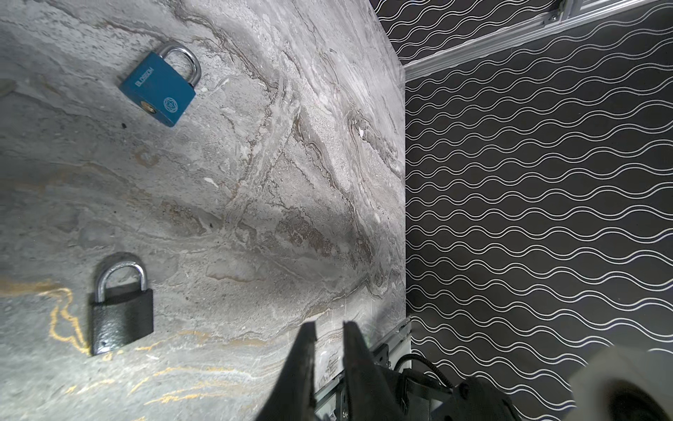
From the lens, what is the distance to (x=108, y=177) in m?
0.158

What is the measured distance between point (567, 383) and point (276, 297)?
0.637m

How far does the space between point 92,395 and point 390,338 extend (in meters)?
0.530

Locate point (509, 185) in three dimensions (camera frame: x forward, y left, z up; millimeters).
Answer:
(595, -452, 27)

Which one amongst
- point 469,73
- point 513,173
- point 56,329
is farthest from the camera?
point 469,73

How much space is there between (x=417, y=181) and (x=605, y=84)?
0.445m

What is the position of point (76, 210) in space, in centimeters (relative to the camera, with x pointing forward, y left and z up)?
(14.5, 15.7, -0.8)

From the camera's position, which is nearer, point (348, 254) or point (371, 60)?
point (348, 254)

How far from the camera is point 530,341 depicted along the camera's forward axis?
52.4 centimetres

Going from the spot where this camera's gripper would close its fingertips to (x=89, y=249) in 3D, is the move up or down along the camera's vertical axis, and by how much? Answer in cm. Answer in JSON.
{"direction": "up", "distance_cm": 1.9}

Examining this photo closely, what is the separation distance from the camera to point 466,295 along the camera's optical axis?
1.998 feet

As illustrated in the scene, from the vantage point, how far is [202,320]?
205 mm

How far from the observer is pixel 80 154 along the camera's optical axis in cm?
14.7

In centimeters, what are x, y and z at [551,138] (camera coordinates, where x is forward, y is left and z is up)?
(56.2, -52.8, 12.9)

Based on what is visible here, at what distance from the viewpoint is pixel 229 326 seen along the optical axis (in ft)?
0.735

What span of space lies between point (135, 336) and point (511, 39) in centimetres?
93.1

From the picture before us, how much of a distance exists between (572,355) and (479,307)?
0.169 meters

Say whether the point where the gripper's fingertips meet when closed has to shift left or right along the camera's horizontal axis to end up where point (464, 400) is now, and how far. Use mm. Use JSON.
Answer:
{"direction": "right", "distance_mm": 79}

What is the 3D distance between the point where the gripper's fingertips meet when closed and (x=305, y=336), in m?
0.014

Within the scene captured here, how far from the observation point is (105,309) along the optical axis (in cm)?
14.6

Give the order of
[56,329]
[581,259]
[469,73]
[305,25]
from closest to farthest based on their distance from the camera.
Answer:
[56,329], [305,25], [581,259], [469,73]

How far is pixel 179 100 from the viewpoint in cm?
18.3

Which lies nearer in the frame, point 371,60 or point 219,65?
point 219,65

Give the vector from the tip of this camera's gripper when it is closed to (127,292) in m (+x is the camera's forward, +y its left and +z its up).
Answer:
(0.069, 0.140, -0.011)

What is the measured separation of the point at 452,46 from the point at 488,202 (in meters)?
0.447

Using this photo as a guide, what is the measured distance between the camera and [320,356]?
0.336 metres

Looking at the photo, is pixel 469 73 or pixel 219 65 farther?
pixel 469 73
